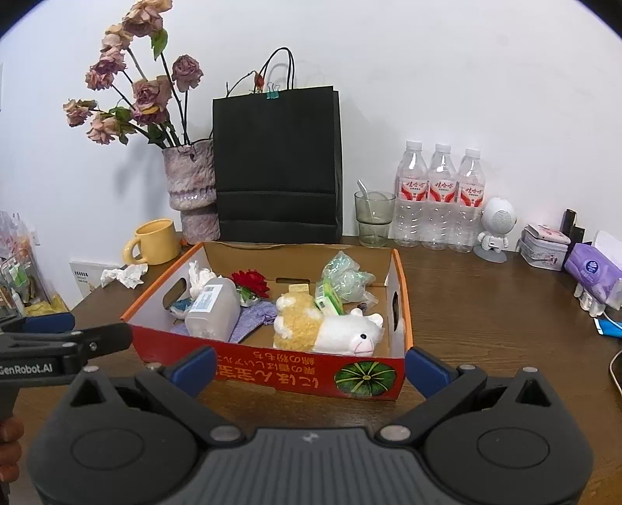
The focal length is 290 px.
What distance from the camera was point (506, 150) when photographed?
48.1 cm

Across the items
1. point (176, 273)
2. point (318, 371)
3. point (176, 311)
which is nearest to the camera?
point (318, 371)

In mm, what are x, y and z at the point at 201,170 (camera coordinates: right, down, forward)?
(-239, -235, 560)

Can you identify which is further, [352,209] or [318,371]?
[352,209]

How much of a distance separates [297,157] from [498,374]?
1.563ft

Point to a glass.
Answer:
[373, 218]

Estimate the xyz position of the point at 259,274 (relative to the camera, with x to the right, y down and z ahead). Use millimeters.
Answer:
(-74, -7, 406)

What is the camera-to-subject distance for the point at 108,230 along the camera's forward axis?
0.845 meters

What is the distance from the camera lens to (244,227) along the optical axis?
0.592 metres

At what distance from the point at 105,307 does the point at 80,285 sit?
94.7cm

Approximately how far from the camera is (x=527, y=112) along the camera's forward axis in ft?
1.374

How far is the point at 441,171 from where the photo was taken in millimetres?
512

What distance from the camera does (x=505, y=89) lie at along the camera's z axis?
1.345 ft

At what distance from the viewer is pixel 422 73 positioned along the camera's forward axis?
0.449m

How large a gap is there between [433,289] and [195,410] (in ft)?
1.522

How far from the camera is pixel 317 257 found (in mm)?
458

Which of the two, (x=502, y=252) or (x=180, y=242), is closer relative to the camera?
(x=502, y=252)

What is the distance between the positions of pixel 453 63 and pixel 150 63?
29.16 inches
